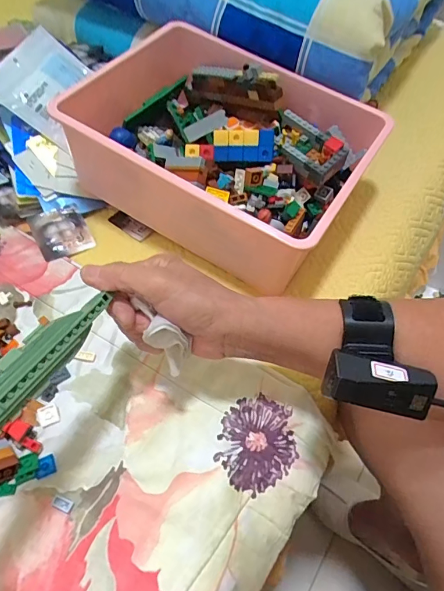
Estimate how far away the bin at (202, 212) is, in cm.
51.1
